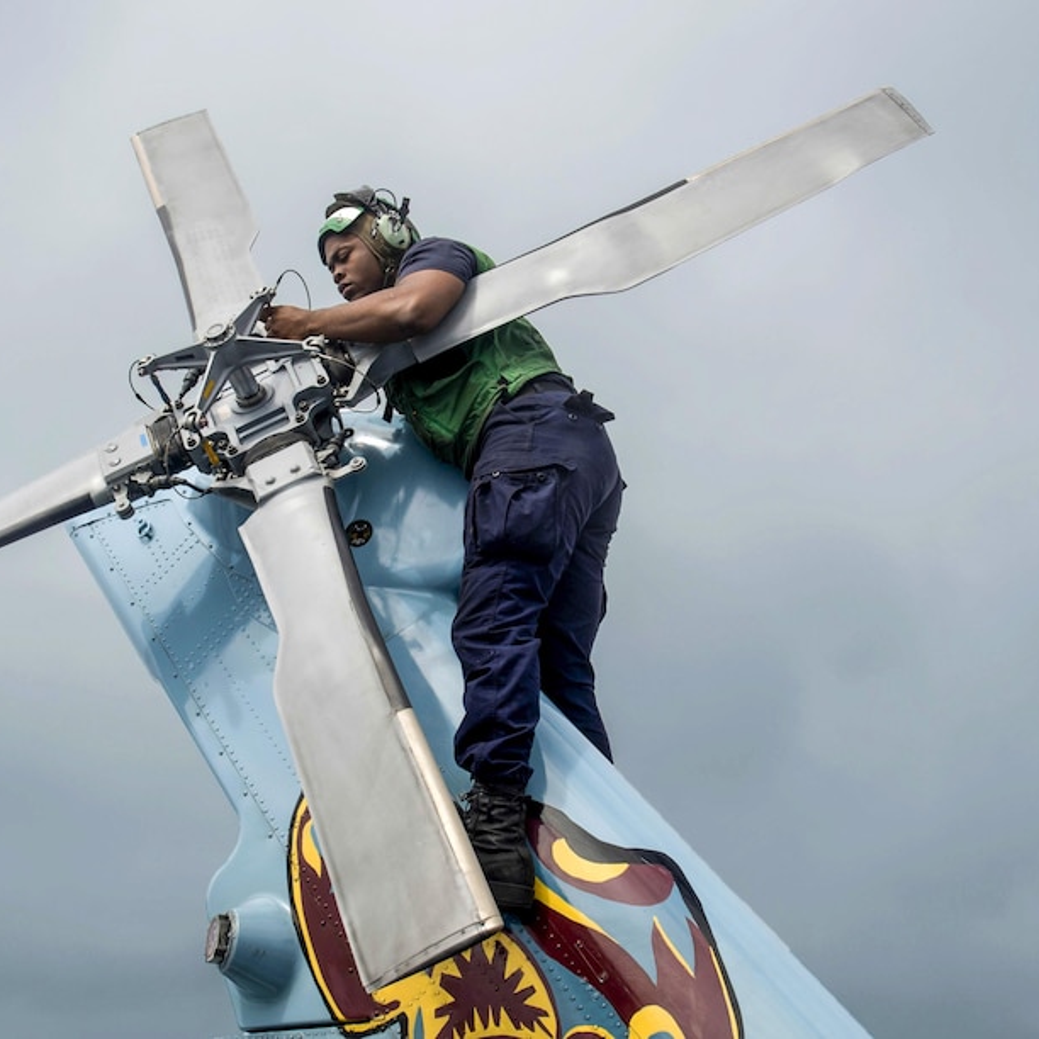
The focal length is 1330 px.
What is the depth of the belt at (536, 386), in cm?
649.6
